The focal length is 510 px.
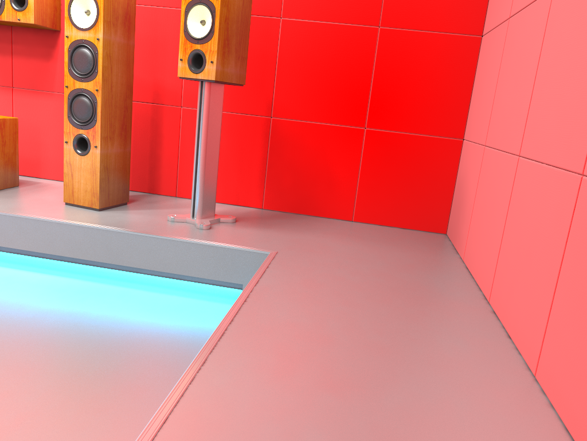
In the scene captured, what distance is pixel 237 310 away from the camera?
1.44 metres

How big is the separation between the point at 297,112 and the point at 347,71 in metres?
0.33

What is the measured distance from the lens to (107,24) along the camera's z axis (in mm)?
2210

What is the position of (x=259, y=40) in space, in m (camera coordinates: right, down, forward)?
(-0.17, -0.93, 2.63)

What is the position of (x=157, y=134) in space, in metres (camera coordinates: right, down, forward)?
(-0.75, -0.47, 2.81)

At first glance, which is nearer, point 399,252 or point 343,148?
point 399,252

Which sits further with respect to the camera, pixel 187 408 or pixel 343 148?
pixel 343 148

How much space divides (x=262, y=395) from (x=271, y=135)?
187cm

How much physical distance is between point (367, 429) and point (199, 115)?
164 cm

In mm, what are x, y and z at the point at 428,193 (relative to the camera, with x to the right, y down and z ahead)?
(707, -140, 2664)

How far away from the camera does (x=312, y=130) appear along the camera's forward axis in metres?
2.69

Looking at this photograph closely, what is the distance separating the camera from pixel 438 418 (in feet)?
3.39

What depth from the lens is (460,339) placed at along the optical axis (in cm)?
142

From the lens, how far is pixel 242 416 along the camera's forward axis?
97 centimetres

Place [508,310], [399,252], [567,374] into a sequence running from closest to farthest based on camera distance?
[567,374] → [508,310] → [399,252]

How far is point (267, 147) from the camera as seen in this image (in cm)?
274

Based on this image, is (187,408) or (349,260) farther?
(349,260)

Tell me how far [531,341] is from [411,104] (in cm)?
157

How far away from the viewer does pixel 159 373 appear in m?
1.54

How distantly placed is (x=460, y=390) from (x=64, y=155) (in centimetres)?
201

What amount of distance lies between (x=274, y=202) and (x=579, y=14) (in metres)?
1.78

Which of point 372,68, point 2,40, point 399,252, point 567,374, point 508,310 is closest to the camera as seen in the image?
point 567,374

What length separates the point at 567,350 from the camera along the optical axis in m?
1.09
